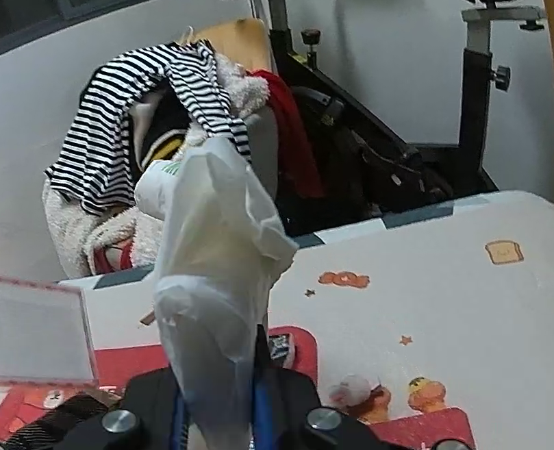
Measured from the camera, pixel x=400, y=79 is 123 centimeters away.
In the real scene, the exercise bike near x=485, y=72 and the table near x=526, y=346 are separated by 67 centimeters, point to point.
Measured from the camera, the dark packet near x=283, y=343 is 39 centimeters away.
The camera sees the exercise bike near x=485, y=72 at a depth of 78 centimeters.
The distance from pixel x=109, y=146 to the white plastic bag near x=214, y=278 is 88 centimeters.
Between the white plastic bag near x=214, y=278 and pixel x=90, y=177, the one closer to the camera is the white plastic bag near x=214, y=278.
